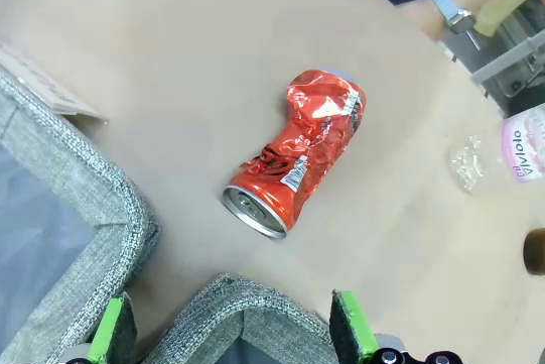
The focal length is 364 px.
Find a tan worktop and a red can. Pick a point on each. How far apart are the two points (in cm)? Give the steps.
Tan worktop: at (202, 49), depth ≈ 27.6 cm
Red can: at (299, 154), depth ≈ 23.6 cm
Difference across the image ≈ 11.5 cm
Depth difference = 27.6 - 23.6 = 4.0 cm
Straight-line distance = √(difference across the image² + depth difference²) = √(11.5² + 4.0²) = 12.2 cm
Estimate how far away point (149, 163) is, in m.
0.259
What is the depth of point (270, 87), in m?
0.281
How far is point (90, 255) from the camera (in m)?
0.235
